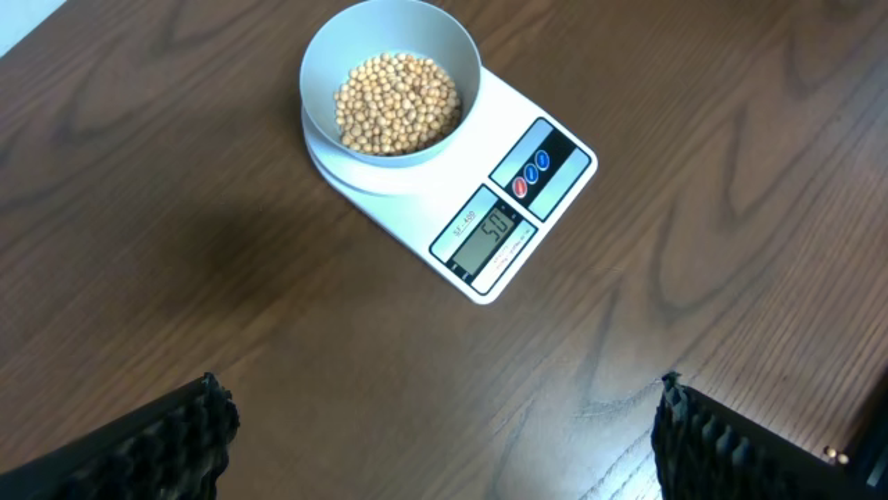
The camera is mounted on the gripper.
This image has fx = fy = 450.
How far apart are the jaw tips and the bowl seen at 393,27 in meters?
0.304 m

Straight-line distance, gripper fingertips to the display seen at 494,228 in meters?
0.255 m

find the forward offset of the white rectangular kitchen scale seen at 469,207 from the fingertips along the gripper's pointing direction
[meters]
0.250 m

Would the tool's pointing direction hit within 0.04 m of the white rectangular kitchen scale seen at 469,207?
no

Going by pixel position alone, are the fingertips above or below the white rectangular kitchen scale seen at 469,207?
below

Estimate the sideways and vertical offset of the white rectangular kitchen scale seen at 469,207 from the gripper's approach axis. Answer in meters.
0.018 m right and 0.049 m down

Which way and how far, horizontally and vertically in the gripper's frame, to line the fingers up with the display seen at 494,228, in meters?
0.037 m right and 0.064 m down

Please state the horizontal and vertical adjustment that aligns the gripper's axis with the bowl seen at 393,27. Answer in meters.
0.038 m left and 0.074 m up

